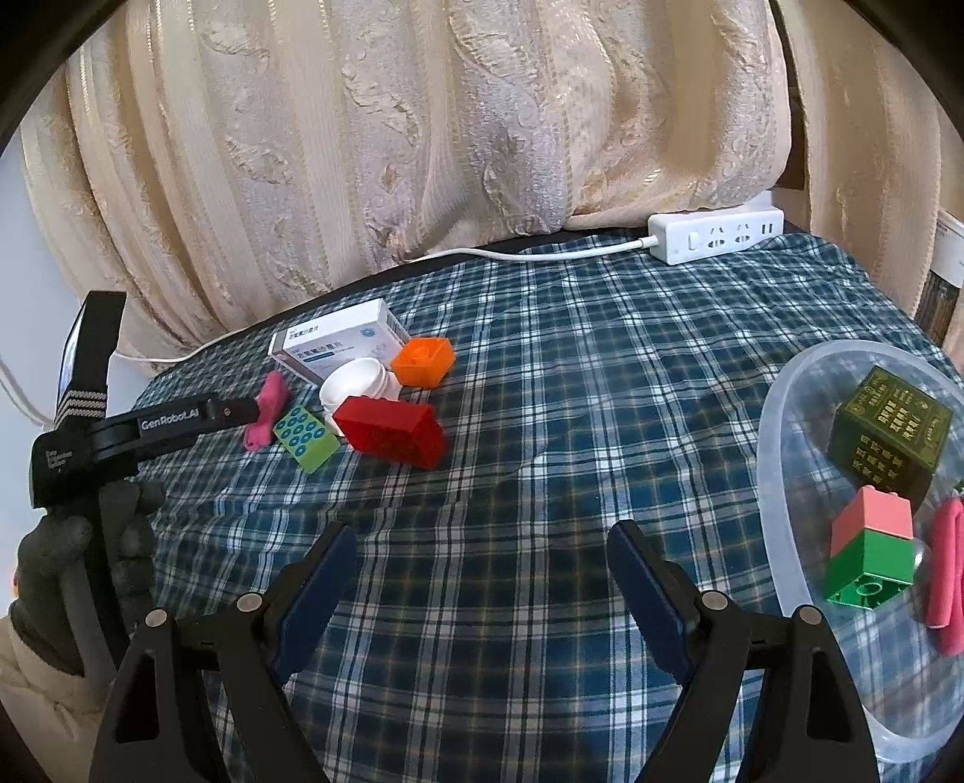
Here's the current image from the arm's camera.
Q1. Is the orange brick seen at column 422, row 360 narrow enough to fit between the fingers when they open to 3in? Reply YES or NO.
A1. YES.

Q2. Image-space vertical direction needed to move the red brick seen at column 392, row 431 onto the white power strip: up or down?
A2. Up.

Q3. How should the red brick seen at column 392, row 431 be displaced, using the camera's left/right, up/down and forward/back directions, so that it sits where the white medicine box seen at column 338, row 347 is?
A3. Left by 2.3in; up by 2.3in; forward by 2.4in.

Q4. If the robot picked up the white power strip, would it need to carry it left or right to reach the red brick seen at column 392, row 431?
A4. Left.

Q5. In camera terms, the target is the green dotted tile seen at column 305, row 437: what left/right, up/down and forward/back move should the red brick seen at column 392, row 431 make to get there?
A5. Left by 2.9in; down by 0.2in; forward by 1.6in.

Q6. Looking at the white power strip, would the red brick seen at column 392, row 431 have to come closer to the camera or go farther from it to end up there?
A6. Farther.

